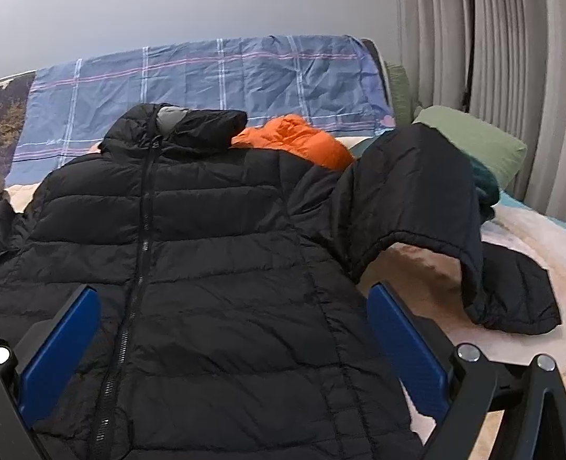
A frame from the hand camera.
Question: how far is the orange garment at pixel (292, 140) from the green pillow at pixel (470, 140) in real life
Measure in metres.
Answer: 0.745

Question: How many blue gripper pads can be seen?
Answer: There are two blue gripper pads.

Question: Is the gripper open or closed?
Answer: It is open.

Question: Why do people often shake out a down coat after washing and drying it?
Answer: Shaking it breaks up clumps of down so the coat becomes fluffy and warm again.

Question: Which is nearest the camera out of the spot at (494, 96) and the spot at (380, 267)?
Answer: spot at (380, 267)

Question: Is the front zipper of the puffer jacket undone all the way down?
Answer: No, the zipper is done up.

